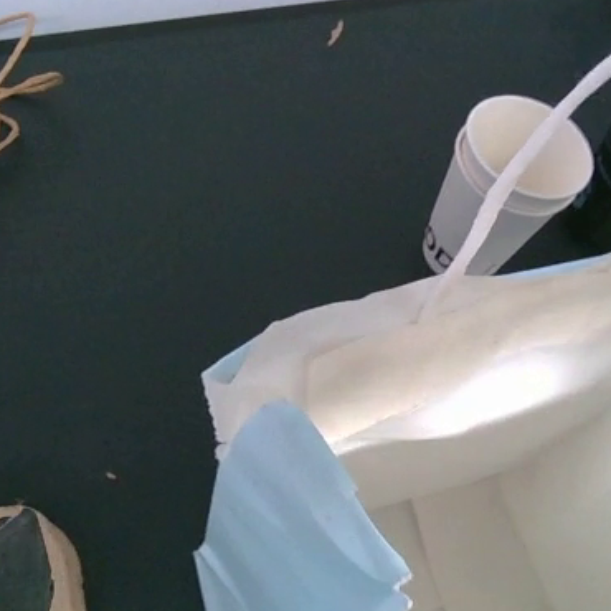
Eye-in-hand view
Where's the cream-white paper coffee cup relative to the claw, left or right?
right
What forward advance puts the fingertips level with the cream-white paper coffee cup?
approximately 38.4 centimetres
